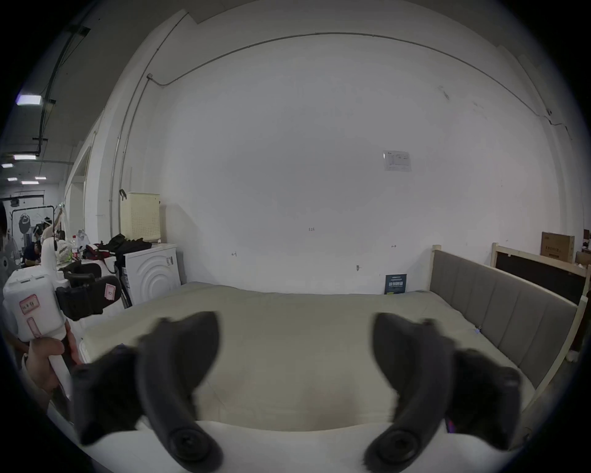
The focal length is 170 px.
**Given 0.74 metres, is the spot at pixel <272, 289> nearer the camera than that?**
No.

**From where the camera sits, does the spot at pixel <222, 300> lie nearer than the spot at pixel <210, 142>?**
Yes.

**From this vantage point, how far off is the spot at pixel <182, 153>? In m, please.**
1.43

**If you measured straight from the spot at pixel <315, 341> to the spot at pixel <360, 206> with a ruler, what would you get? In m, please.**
0.93

